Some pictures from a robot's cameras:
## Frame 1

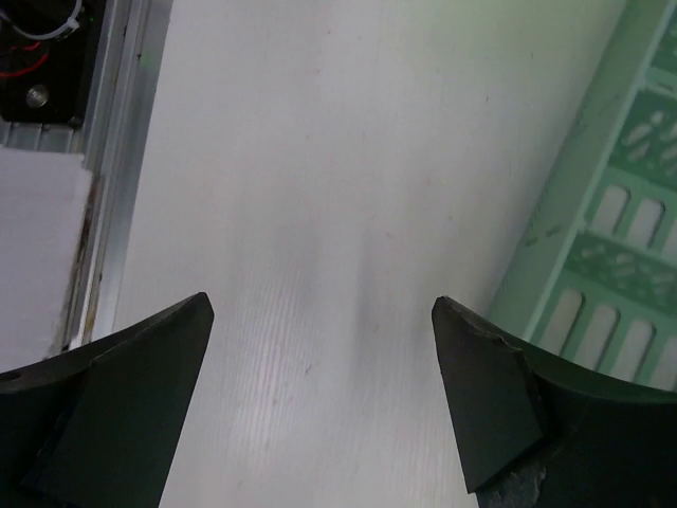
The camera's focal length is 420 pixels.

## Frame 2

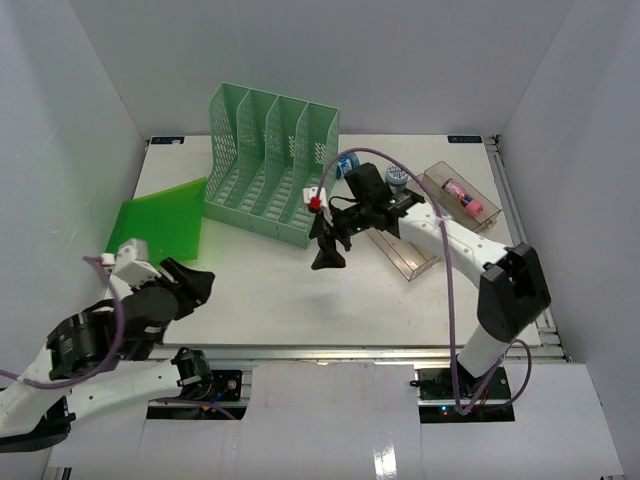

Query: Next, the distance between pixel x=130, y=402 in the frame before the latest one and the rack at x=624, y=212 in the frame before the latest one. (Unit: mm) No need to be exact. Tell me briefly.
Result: Best guess: 314 mm.
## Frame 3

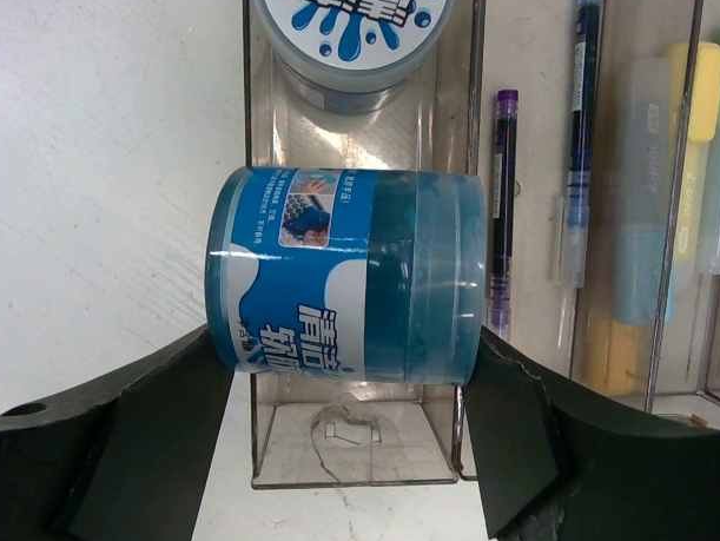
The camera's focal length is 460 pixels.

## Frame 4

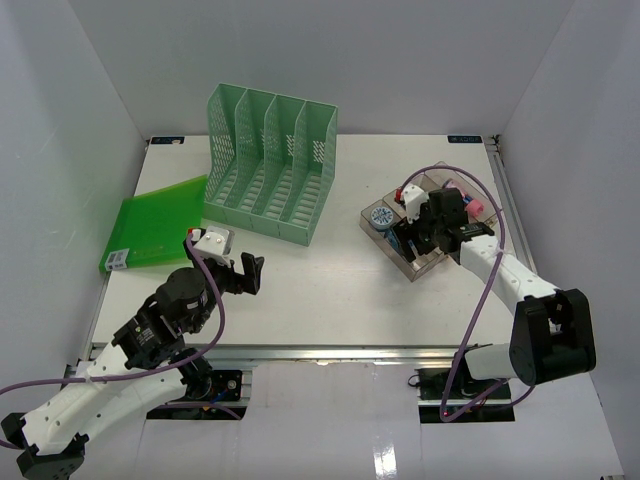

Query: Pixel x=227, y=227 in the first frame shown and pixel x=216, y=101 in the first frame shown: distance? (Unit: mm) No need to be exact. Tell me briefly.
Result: 105 mm or so.
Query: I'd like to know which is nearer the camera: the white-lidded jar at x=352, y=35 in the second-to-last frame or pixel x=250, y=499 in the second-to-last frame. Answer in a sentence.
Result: The white-lidded jar at x=352, y=35 in the second-to-last frame is nearer the lens.
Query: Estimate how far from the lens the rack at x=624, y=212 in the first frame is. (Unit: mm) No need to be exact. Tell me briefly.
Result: Maybe 281 mm.
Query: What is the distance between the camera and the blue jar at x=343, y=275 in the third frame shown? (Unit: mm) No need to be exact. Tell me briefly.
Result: 110 mm.
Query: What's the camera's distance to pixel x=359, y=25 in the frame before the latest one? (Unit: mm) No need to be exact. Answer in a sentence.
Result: I'd estimate 140 mm.
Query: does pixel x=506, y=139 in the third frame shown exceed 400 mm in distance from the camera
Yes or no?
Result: No
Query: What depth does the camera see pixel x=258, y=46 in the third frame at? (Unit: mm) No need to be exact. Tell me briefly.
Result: Roughly 205 mm from the viewpoint.
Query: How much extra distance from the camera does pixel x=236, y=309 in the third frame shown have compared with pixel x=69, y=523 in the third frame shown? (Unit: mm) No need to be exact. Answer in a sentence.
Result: Pixel x=236, y=309 in the third frame shown is farther by 47 mm.
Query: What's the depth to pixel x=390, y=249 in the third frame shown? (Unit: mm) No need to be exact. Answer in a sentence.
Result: Pixel x=390, y=249 in the third frame shown sits about 109 mm away.
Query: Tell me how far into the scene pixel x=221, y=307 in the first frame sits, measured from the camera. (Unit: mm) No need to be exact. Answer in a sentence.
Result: Pixel x=221, y=307 in the first frame sits about 308 mm away.
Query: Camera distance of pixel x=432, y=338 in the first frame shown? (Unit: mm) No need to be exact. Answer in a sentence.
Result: Its depth is about 288 mm.
